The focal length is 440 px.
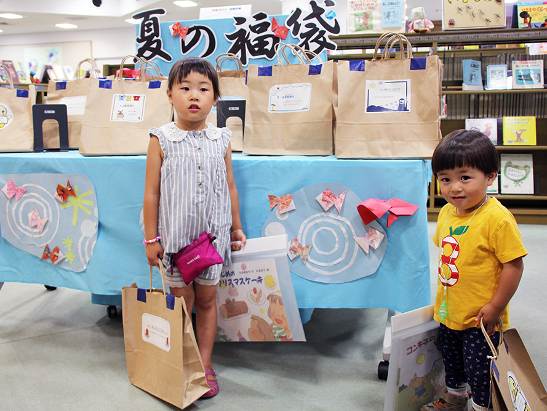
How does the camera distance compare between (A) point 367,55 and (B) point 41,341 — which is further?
(A) point 367,55

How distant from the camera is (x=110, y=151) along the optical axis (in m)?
1.70

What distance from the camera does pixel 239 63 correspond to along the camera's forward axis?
1.78m

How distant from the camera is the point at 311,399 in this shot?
1361mm

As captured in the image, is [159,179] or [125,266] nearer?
[159,179]

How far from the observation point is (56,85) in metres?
2.06

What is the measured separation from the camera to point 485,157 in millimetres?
1048

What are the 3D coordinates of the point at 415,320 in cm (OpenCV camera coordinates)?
(36, 29, 114)

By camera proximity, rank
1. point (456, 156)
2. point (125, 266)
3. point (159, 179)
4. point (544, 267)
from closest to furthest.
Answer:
point (456, 156)
point (159, 179)
point (125, 266)
point (544, 267)

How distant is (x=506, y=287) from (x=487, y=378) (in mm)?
249

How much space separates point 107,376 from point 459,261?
1.19m

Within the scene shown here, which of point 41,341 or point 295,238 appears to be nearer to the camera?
point 295,238

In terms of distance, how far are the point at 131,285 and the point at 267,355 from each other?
580 mm

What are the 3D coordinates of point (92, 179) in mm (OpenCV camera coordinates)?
(-680, -99, 1650)

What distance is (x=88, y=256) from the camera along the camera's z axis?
5.57 ft

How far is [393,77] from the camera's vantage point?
1.43m

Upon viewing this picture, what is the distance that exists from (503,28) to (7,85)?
202 inches

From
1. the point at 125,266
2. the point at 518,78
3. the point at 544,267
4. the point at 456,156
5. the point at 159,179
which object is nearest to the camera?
the point at 456,156

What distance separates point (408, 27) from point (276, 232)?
3.47 m

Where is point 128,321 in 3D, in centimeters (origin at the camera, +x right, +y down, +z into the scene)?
(-47, 38, 142)

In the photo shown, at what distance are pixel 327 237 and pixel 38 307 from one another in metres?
1.53

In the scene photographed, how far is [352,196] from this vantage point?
1.45 m

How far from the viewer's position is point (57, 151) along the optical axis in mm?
2040
